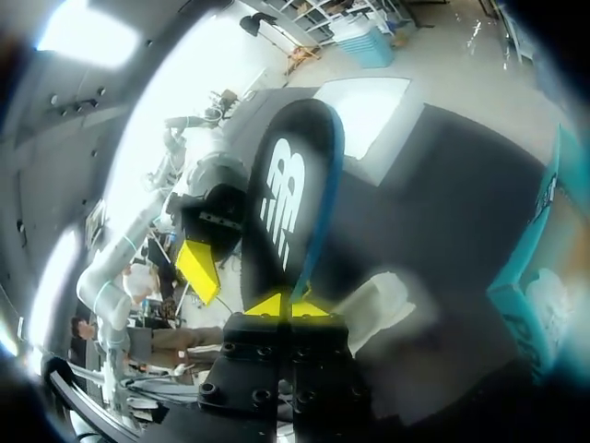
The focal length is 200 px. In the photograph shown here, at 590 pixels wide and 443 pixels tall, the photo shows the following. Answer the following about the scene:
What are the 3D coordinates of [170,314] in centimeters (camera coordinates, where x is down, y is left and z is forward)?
(173.4, 227.9, 293.4)

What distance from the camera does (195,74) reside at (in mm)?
2797

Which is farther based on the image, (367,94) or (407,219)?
(367,94)

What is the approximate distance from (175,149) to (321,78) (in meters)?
2.636

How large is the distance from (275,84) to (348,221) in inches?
177.69

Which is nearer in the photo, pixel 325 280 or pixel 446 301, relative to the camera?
pixel 446 301

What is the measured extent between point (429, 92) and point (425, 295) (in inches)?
73.22

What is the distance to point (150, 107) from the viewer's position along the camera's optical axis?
8.870ft

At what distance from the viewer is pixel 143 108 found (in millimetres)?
2621

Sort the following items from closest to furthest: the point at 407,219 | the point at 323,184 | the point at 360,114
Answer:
1. the point at 323,184
2. the point at 407,219
3. the point at 360,114

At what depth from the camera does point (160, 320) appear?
266.6 centimetres

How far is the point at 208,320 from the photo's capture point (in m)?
2.283

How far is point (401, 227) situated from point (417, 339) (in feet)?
0.723

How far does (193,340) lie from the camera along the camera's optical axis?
1511 mm

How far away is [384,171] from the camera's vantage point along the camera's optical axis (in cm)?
40.2

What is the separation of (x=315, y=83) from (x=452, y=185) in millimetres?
3259

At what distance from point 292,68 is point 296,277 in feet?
16.863

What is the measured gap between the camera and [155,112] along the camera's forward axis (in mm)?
2817

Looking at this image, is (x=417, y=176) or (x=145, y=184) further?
(x=145, y=184)

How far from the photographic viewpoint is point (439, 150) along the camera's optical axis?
314mm

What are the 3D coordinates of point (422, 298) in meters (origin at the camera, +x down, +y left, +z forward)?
(0.132, -0.236, 0.266)

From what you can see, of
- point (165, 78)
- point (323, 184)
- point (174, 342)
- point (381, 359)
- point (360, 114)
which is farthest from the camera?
point (165, 78)

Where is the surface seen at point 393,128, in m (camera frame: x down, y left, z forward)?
(-0.210, -0.231, 0.350)
